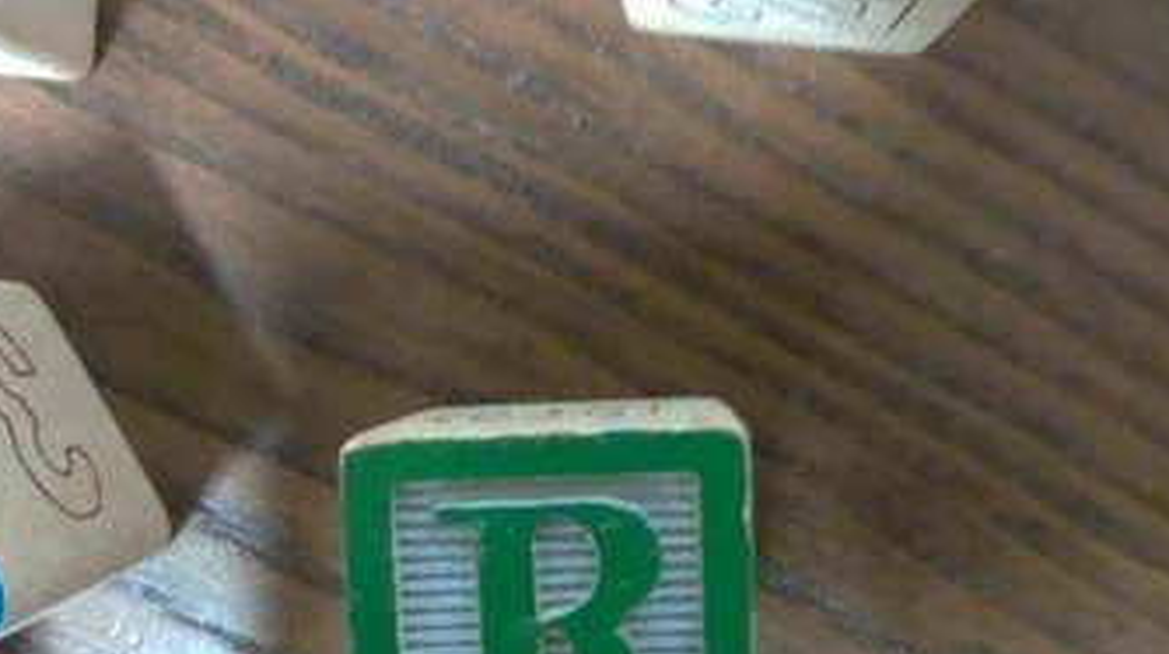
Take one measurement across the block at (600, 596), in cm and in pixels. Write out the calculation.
Actual size ~ 2.9 cm
Endpoints: (351, 608), (750, 589)
Size in the image = sqrt((750 - 351)**2 + (608 - 589)**2) = 399 px
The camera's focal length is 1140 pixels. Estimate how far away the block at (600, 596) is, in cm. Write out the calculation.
Depth = focal length * actual size / size in the image = 1140 * 2.9 / 399 = 8.3 cm
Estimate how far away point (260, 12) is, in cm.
10.7
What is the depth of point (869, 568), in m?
0.116
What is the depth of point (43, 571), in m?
0.088
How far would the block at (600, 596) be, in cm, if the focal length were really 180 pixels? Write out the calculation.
Depth = focal length * actual size / size in the image = 180 * 2.9 / 399 = 1.3 cm
